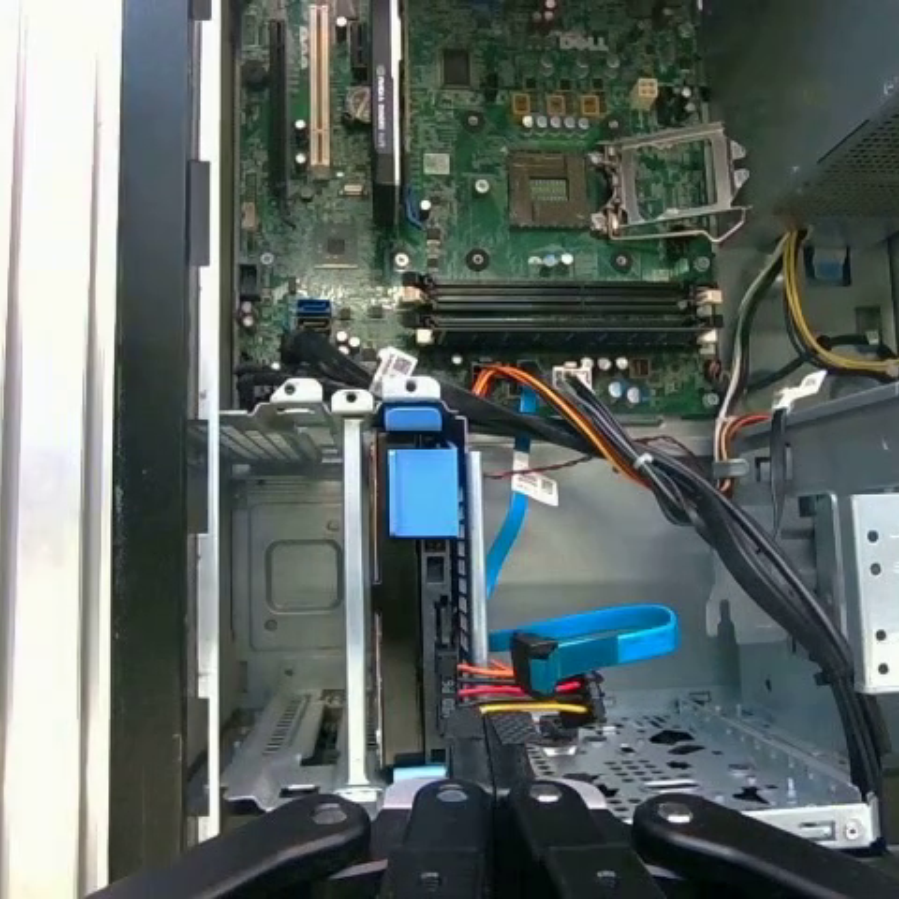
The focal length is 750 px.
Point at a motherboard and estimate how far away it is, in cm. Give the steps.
Location: (476, 178)
Edges: (236, 209), (720, 209)
Span in pixels = 720 - 236 = 484 px
True span: about 23.9 cm
Distance from the camera = focal length * true span / span in pixels = 750 * 23.9 / 484 = 37.0 cm
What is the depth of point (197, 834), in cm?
19.7
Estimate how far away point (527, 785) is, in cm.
12.1
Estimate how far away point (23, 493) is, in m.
0.363
